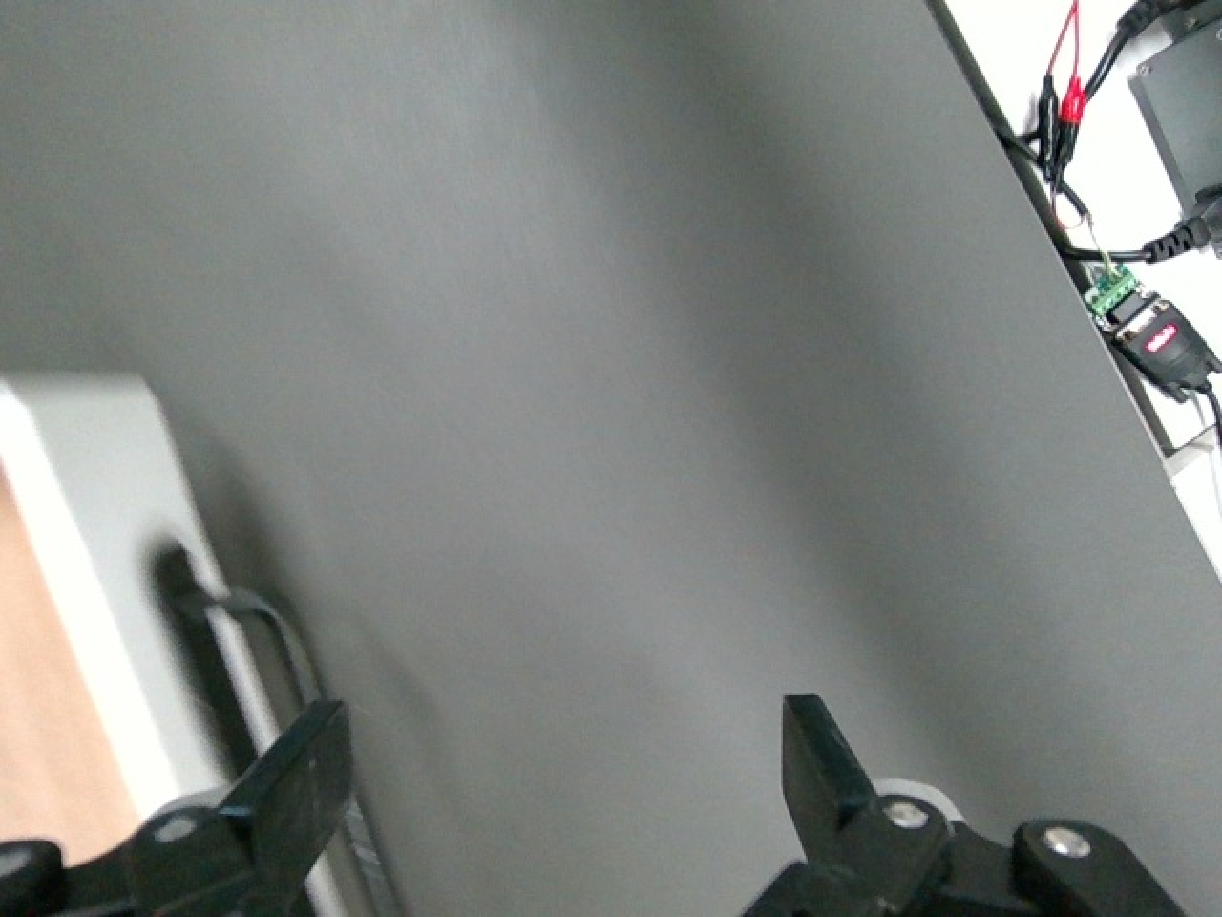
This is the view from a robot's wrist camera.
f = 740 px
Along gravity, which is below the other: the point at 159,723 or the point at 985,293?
point at 985,293
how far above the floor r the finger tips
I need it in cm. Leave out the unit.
24.3
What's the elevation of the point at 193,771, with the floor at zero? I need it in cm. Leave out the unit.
17.4
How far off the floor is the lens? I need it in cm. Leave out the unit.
39.8
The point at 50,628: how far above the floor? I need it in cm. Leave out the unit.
12.3
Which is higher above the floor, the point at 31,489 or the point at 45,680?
point at 31,489
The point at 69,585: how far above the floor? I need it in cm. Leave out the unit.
18.8
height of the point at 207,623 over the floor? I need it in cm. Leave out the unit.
15.3
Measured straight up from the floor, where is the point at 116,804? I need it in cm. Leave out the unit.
12.4
